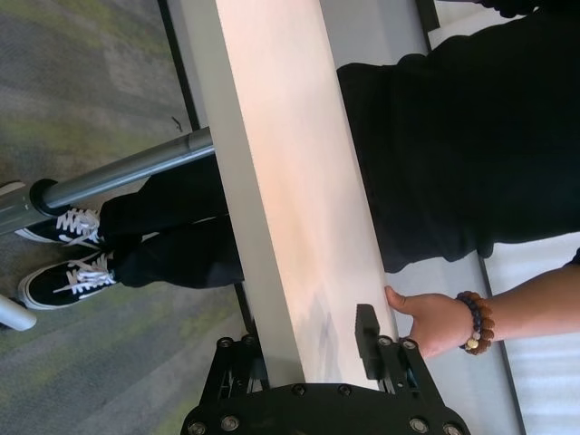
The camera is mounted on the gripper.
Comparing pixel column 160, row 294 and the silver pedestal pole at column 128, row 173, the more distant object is pixel column 160, row 294.
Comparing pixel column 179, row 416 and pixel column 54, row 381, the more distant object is pixel column 179, row 416.
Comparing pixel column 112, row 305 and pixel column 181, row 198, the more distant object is pixel column 112, row 305.
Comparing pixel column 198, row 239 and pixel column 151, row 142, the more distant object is pixel column 151, row 142.
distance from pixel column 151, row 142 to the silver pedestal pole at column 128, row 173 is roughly 99.8 cm
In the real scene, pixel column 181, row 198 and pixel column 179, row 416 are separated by 76.7 cm, point to point.
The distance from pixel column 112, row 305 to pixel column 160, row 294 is 19.3 cm.
